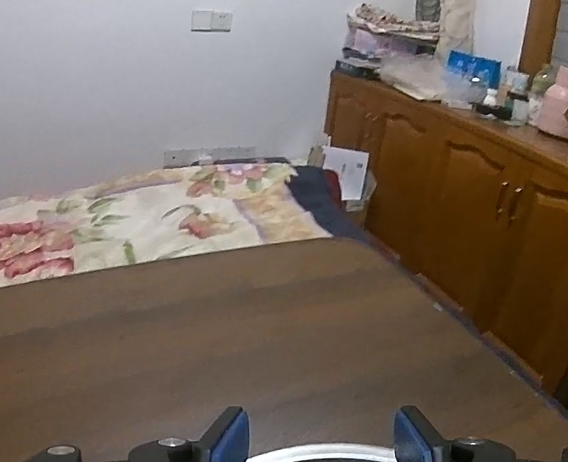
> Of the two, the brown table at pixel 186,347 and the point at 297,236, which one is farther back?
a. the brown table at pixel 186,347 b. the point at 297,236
b. the point at 297,236
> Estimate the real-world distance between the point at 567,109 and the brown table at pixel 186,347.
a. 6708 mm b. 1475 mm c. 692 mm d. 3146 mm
b. 1475 mm
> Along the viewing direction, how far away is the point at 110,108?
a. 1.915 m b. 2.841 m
a. 1.915 m
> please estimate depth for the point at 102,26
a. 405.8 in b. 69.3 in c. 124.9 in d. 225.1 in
b. 69.3 in
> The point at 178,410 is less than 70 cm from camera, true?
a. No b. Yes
b. Yes
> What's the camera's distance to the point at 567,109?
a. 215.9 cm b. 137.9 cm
b. 137.9 cm
